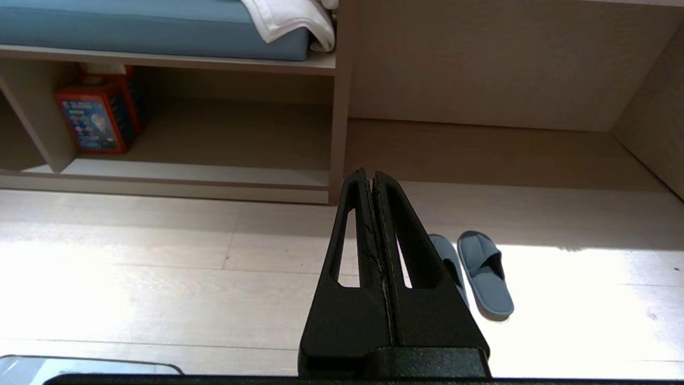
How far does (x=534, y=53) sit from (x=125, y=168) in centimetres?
144.4

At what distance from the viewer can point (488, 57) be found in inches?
50.29

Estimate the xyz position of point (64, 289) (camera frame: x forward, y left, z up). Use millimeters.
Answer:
(795, 651, -228)

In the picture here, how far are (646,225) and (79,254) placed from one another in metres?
1.64

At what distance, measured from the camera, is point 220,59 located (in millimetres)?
787

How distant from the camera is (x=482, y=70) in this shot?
1.31m

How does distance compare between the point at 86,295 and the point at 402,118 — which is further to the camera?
the point at 402,118

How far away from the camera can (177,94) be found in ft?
4.44

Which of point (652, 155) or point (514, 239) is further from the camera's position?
point (652, 155)

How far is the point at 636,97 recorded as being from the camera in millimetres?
1344

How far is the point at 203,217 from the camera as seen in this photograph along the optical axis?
0.99 metres

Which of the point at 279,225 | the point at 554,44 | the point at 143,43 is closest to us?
the point at 143,43

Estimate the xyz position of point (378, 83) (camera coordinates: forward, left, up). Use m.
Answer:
(1.348, -0.136, 0.427)

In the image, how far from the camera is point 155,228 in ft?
3.12

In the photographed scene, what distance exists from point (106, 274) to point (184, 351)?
304mm

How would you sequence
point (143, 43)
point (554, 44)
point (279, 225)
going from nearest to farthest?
point (143, 43) → point (279, 225) → point (554, 44)

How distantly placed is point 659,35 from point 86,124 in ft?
6.32

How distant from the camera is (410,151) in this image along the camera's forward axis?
129.6 cm

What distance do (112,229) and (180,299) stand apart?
0.33 metres

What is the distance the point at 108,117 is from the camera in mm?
989

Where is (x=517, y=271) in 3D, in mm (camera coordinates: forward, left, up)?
(914, -464, -212)

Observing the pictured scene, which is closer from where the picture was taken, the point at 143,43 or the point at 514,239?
the point at 143,43

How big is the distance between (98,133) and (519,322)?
49.61 inches
